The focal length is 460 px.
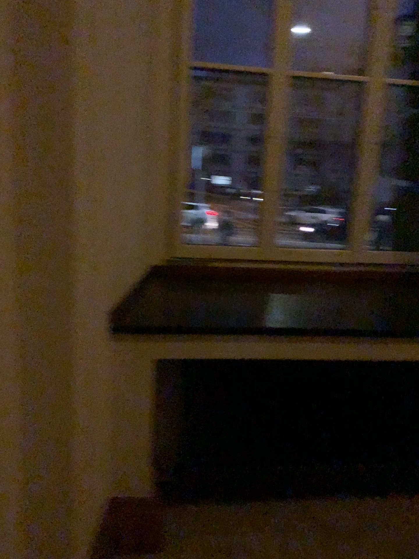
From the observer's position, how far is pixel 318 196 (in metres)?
2.73

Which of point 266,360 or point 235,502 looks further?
point 235,502

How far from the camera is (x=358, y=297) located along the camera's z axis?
2.15 m

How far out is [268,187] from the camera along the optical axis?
265cm

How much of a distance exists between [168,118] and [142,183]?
1.31ft

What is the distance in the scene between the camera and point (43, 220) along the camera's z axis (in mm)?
1169

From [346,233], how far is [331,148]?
20.0 inches

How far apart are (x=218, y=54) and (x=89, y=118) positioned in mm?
1448

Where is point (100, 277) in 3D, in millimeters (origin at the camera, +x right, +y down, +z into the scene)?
(-382, 14, 1634)

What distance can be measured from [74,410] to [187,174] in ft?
5.09

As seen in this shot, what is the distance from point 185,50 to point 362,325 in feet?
5.54

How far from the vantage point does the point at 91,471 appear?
1.63m

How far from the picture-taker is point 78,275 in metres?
1.38

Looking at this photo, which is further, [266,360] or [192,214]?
[192,214]

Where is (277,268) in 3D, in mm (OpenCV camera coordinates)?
(404, -28, 2732)

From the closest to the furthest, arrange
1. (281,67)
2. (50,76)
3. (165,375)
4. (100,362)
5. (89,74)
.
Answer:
(50,76), (89,74), (100,362), (165,375), (281,67)

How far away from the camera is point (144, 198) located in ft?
8.14

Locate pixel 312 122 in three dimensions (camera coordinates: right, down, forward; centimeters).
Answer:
(59, -87, 266)

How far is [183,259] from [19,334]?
5.05ft

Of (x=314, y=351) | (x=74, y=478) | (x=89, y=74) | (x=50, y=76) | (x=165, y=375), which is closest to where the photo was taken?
(x=50, y=76)

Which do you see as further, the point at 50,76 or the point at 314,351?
the point at 314,351

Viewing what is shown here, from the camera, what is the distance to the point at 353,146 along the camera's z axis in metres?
2.69

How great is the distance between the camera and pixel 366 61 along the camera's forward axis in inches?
102
